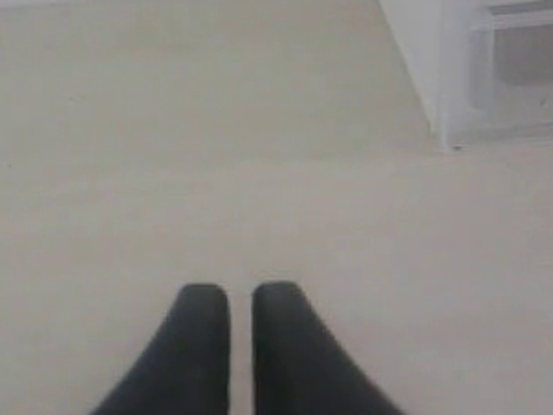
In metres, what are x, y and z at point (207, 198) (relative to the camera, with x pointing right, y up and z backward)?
(-0.035, 0.005, -0.454)

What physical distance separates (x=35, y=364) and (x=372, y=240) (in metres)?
0.158

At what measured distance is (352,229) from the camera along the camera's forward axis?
427 millimetres

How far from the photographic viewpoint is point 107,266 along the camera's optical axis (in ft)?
1.366

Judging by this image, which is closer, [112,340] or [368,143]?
[112,340]

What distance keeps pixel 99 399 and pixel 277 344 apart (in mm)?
271

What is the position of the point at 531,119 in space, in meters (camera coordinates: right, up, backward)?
(0.132, 0.046, -0.470)

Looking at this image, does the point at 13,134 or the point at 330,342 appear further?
the point at 13,134

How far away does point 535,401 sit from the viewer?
0.341m

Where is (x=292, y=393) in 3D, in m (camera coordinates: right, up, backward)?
(0.001, -0.018, -0.088)

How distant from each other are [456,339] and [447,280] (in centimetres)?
3.4

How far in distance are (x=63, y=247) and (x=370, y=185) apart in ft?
0.505

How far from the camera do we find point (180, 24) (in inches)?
24.27

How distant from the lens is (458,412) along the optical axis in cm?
33.9

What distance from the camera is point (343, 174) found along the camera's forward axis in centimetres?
46.2

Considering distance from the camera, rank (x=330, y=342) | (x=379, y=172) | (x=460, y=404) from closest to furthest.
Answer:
(x=330, y=342), (x=460, y=404), (x=379, y=172)

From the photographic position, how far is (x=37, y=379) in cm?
36.4

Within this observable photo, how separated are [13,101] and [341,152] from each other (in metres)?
0.210

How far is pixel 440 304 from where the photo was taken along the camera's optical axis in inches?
15.11

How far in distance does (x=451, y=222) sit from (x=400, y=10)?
165mm

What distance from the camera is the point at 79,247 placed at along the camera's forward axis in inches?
16.88

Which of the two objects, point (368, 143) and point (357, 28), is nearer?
point (368, 143)

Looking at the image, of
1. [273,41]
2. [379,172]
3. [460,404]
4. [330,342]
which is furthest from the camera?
[273,41]
